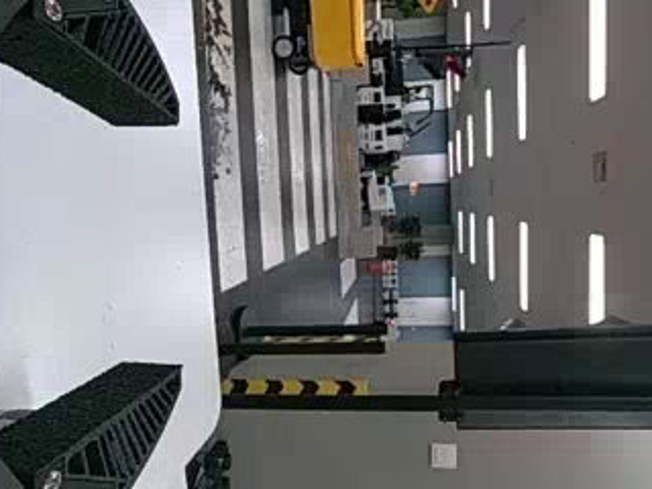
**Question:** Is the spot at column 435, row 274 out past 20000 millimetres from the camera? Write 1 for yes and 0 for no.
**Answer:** 0

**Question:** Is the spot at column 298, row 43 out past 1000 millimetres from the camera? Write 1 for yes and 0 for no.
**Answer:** 1

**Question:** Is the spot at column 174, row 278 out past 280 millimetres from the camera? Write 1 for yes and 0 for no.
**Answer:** 1

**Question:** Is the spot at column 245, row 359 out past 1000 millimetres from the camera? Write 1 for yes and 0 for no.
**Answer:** 1

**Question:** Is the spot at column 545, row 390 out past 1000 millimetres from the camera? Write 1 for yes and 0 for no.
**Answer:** 1

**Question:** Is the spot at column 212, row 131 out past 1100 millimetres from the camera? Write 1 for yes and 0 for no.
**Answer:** 1

